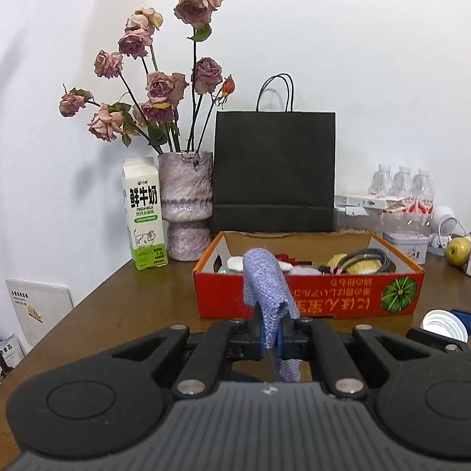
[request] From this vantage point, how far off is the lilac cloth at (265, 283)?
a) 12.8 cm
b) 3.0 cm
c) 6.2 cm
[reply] a)
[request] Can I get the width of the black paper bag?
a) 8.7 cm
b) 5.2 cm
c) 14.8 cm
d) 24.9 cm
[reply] d)
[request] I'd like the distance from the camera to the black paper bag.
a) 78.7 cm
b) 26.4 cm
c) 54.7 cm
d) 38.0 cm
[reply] c)
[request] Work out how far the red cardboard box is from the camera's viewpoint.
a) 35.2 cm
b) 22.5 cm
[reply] a)
